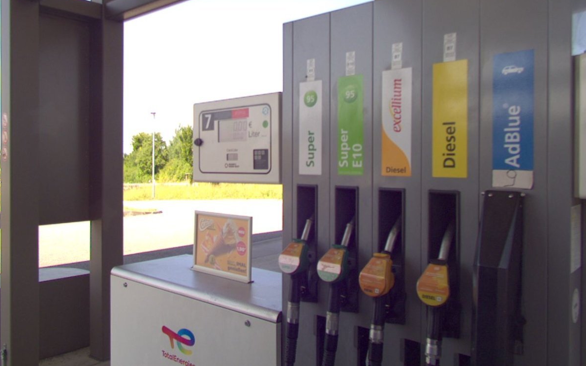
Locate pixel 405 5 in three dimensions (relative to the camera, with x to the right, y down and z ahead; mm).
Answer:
(313, -491, 1435)

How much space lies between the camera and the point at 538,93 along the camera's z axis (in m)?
1.26

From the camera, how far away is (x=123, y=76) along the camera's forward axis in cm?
372

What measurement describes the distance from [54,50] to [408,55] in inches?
114

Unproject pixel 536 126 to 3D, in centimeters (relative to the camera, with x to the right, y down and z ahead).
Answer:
(57, -13, 126)

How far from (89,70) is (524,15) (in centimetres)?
322

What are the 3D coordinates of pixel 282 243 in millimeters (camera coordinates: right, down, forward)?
(-239, 1150, 9825)

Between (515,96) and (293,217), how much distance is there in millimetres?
13930

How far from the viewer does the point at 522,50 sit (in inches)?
49.3

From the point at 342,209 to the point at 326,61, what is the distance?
16696mm

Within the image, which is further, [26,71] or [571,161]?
[26,71]

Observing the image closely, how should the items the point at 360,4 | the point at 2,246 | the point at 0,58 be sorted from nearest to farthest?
the point at 360,4, the point at 0,58, the point at 2,246

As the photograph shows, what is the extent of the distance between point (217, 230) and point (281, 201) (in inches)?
465

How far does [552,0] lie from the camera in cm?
136

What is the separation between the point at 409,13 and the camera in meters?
1.45

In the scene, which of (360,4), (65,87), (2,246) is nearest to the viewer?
(360,4)

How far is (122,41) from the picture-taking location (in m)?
3.70

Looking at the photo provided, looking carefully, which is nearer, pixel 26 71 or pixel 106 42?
pixel 26 71

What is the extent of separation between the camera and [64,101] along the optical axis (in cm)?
349

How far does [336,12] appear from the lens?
61.6 inches

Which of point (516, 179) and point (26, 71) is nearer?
point (516, 179)

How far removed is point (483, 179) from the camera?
1480 millimetres

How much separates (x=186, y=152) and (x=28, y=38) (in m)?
1.84
